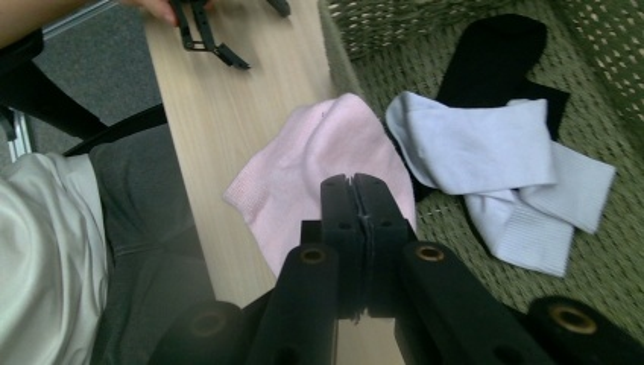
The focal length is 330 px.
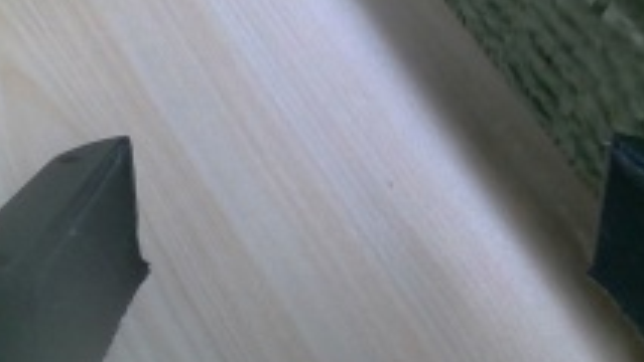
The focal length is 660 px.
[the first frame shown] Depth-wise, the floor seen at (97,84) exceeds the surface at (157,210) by 28.5 inches.
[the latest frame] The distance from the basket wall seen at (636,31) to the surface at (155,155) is 5.6 inches.
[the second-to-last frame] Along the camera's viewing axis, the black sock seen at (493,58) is 13.2 inches out.
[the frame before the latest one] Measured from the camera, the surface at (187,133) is 15.4 inches away.
